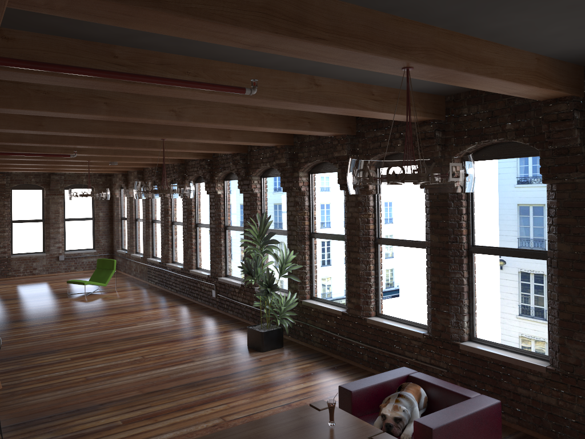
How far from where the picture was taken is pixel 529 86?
3.90 m

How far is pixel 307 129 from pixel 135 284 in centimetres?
930

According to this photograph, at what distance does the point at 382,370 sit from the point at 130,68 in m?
4.84

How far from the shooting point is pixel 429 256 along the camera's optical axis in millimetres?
5851

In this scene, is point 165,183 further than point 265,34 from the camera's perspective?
Yes

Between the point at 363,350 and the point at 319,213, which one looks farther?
the point at 319,213

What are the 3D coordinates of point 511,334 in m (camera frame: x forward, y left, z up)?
(5.18, -2.24, -1.41)

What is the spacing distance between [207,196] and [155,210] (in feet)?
11.0

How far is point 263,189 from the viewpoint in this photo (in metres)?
9.19

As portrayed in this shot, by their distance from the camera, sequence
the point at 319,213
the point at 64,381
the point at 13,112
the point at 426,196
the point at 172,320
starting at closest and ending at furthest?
the point at 13,112 → the point at 426,196 → the point at 64,381 → the point at 319,213 → the point at 172,320

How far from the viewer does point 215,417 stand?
532cm

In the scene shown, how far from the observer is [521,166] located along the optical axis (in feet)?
16.7

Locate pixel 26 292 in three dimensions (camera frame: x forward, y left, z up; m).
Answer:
(12.85, 6.75, -2.44)

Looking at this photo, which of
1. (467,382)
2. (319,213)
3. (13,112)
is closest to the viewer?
(13,112)

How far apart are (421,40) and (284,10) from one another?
1.04 metres

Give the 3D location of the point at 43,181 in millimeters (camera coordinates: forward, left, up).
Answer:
(15630, 7684, 451)

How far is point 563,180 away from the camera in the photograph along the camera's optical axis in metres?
4.56

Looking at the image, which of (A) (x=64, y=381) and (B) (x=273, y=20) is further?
(A) (x=64, y=381)

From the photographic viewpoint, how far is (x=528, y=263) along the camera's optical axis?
198 inches

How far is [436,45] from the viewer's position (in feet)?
10.7

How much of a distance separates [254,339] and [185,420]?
246 cm

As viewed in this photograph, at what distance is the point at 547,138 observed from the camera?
450 cm

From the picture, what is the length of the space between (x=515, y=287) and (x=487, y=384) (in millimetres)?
1053
